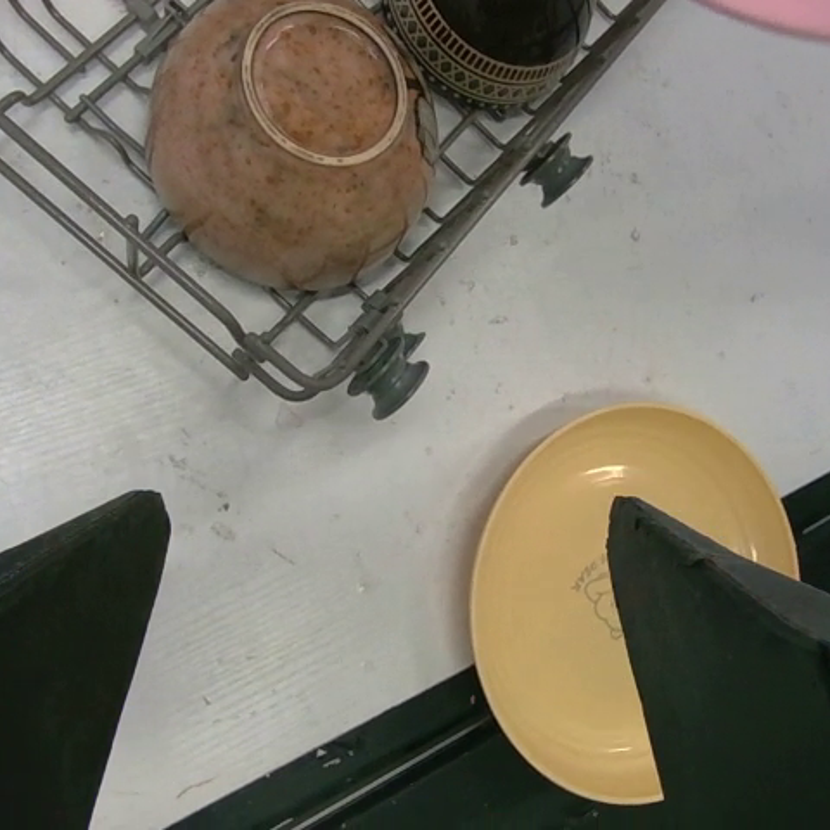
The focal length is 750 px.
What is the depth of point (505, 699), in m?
0.36
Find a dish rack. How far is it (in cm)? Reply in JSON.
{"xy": [305, 341], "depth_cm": 35.5}
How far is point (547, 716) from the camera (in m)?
0.37
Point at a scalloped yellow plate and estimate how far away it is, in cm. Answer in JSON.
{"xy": [645, 450], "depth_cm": 40.1}
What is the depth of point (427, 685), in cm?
36.2
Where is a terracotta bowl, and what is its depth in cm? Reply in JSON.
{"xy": [289, 146], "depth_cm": 27.8}
